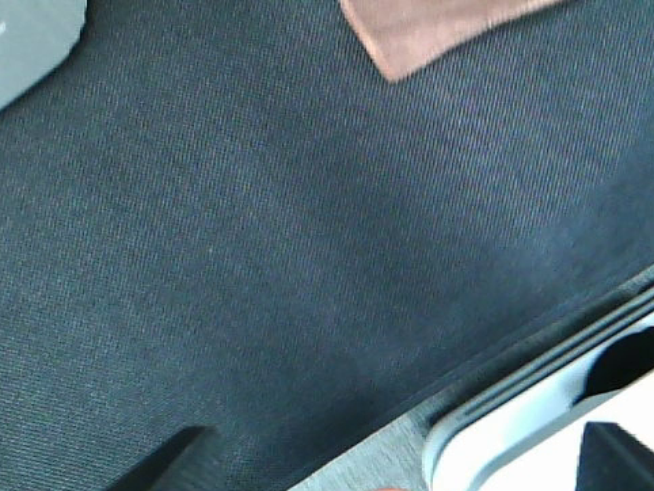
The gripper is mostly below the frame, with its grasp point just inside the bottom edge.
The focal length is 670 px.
Judging by eye, the reddish-brown microfibre towel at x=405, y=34 is 0.319 meters from the camera.
To be aimed dead at the reddish-brown microfibre towel, I should move in my camera view up.
The TCP must translate sideways to align with the reddish-brown microfibre towel, by 0.007 meters right.
